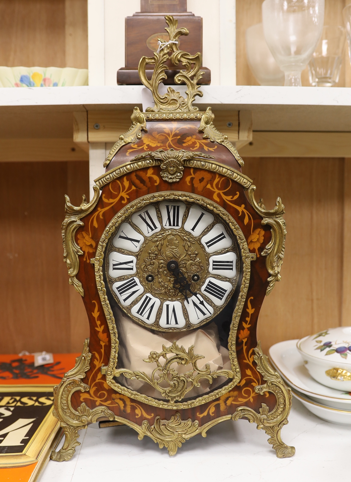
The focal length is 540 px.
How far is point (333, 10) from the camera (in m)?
0.957
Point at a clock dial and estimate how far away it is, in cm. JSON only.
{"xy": [172, 264], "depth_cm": 69.4}
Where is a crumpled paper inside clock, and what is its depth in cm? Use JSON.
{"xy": [155, 341], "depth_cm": 72.0}
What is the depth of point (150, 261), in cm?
70.2
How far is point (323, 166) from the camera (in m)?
0.988
